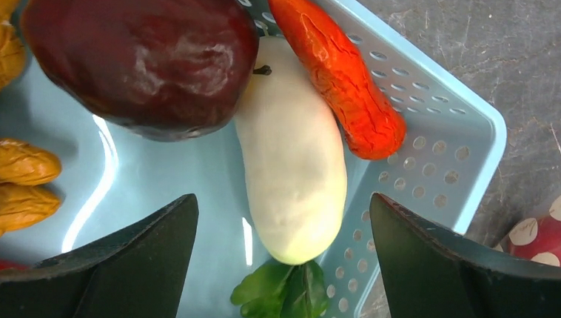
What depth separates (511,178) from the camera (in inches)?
11.93

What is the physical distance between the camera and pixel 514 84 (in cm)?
27.7

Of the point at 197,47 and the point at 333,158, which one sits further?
the point at 333,158

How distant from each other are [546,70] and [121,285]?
371 mm

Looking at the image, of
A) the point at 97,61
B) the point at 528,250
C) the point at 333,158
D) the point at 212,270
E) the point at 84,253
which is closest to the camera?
the point at 84,253

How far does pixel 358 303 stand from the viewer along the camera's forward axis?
0.200 meters

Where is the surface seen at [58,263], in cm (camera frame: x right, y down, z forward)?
(-5.2, 2.5, 7.6)

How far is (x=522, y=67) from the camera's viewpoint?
276 millimetres

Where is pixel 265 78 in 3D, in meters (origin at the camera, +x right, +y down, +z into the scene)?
(-0.007, -0.038, 0.153)

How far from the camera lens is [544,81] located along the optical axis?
291mm

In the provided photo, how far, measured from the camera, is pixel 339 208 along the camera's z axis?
0.574 ft

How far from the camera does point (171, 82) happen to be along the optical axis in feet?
0.387

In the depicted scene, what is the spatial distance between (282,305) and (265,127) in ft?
0.414

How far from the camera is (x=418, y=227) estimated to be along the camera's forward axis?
0.326 feet

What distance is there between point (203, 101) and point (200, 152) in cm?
7.0

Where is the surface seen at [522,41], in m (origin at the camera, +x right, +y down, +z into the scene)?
(0.209, -0.102, 0.270)

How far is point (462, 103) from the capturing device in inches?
6.12

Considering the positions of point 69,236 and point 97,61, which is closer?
point 97,61

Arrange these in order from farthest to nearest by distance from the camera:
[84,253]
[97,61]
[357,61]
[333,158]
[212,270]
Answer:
[212,270] → [333,158] → [357,61] → [97,61] → [84,253]

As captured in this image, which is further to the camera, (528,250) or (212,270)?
(528,250)

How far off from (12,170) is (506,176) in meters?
0.372

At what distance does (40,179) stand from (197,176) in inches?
2.98
